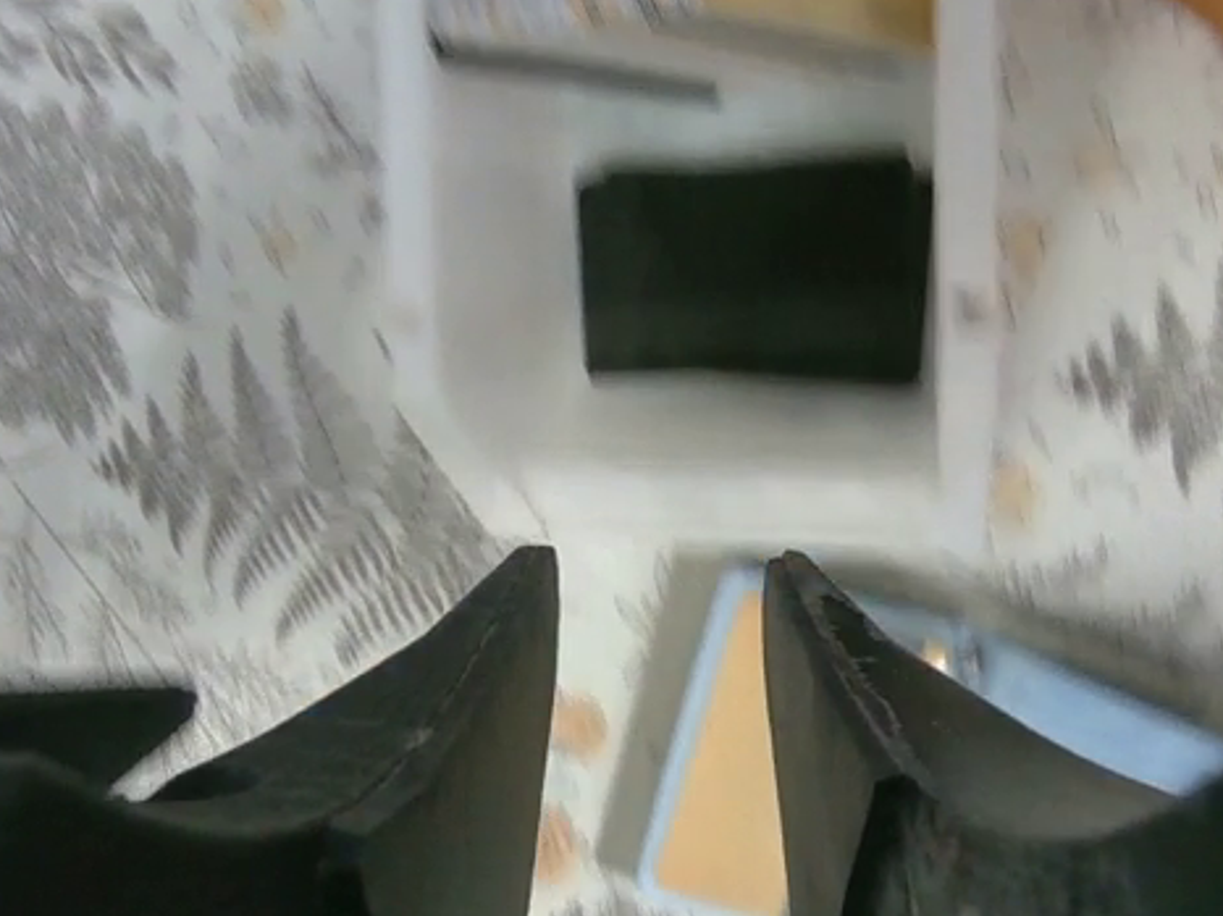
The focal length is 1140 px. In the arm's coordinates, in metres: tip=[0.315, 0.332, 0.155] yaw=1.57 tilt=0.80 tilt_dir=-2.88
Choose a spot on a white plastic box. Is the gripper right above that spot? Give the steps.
White plastic box: at (696, 460)
Where the gripper would land: (791, 469)
Offset right in the image ≈ -0.022 m
Offset up in the image ≈ 0.000 m
Image right, in the arm's axes = (cos(yaw), sin(yaw)) = (cos(1.57), sin(1.57)) = (0.001, 1.000)
Image up, in the arm's axes = (-sin(yaw), cos(yaw)) = (-1.000, 0.001)
Move = offset right * image right + offset up * image up = -0.022 * (0.001, 1.000) + 0.000 * (-1.000, 0.001) = (0.000, -0.022) m
Goal = tip + move = (0.315, 0.332) + (0.000, -0.022) = (0.315, 0.310) m
Length of the move = sqrt(0.000^2 + (-0.022)^2) = 0.022 m
Lined up (within 0.02 m)? 0.022 >= 0.02, so no
